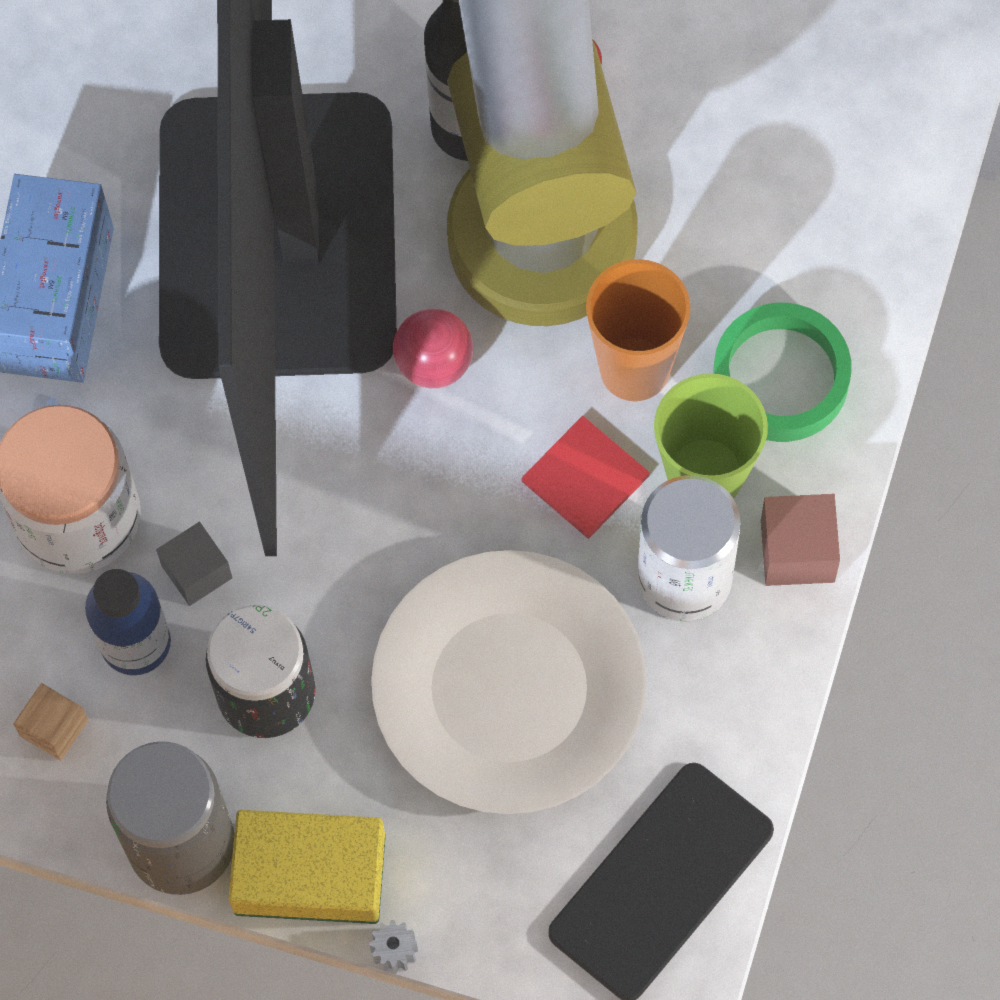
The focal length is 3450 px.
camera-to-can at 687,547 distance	2.29 m.
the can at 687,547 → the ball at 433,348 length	0.25 m.
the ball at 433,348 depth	2.41 m.
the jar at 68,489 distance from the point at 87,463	0.02 m.
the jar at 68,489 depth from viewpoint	2.32 m.
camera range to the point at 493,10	2.08 m.
